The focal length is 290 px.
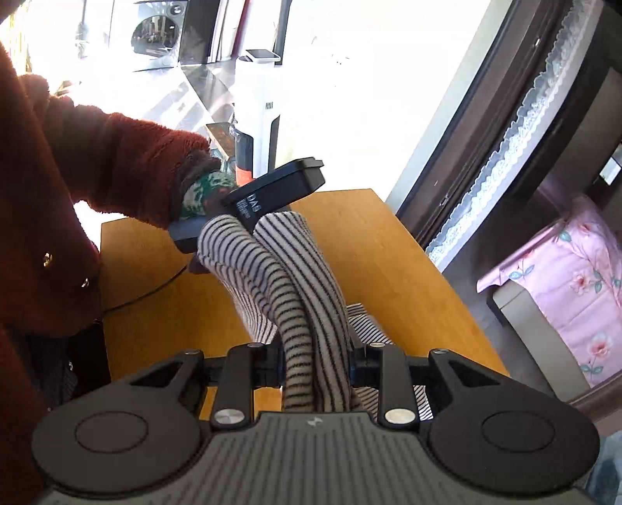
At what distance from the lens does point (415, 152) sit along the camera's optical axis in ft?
2.062

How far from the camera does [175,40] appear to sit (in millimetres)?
2157

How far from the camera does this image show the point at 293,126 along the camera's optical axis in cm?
98.2

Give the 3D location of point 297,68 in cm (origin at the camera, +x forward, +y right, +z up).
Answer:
(86.5, -6.3, 69.1)

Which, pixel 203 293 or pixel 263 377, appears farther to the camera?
pixel 203 293

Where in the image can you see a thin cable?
[154,291]

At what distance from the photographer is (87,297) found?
0.275 meters

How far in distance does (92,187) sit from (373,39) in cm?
72.5

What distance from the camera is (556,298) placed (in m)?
0.890

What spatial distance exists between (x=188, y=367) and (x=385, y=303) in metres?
0.379

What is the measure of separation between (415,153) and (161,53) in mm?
3228

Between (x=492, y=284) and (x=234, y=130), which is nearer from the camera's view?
(x=234, y=130)

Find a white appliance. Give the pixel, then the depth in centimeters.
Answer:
[257,109], 74.9 centimeters

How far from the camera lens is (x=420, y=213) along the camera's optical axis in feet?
2.503

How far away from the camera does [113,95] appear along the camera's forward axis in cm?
178.1

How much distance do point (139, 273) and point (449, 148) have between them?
0.704m

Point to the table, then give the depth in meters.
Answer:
[389, 264], 0.485 meters

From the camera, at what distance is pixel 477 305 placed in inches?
48.26

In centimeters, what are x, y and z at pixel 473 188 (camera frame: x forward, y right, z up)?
(79.7, 50.1, 23.2)

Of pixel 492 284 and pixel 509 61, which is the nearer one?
pixel 509 61

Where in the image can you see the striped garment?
(272, 272)
